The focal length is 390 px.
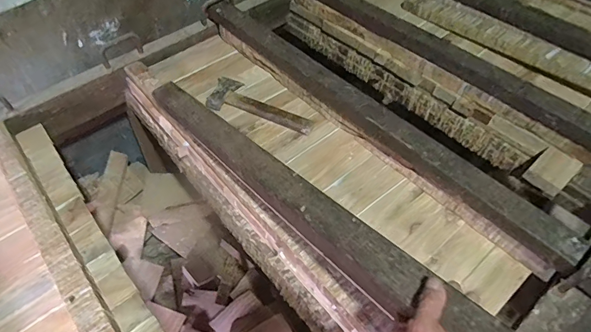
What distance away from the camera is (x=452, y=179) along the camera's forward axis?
2.549 feet

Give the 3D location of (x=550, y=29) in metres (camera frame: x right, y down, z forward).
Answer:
(0.666, -0.365, 1.093)

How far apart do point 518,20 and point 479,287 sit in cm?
79.3

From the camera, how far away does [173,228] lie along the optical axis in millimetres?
1337

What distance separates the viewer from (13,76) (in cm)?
93.6

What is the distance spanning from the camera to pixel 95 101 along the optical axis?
3.354 ft

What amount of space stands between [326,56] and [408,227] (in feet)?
2.404

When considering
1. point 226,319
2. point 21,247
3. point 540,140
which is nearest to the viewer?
point 21,247

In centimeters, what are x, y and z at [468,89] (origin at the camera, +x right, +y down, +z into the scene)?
(42.7, -19.4, 102.4)

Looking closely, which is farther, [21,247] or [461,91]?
[461,91]

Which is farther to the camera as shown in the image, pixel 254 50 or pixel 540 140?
pixel 254 50

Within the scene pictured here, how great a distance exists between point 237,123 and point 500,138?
0.657 metres

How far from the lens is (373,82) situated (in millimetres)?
1232

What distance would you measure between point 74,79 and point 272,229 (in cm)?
68.0

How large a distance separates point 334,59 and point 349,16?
0.162 meters

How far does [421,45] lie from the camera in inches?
41.94

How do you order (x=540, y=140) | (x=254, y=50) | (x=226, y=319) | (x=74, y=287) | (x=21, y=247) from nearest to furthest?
1. (x=74, y=287)
2. (x=21, y=247)
3. (x=540, y=140)
4. (x=254, y=50)
5. (x=226, y=319)

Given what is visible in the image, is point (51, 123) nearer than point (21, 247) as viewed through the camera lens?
No

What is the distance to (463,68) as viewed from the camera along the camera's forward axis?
3.312ft

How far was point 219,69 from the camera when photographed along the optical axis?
1.108 meters

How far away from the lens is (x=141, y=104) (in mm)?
1037

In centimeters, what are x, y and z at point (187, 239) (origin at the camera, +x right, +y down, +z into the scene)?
(-38.6, 26.0, 134.5)

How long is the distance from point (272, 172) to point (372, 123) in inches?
11.80
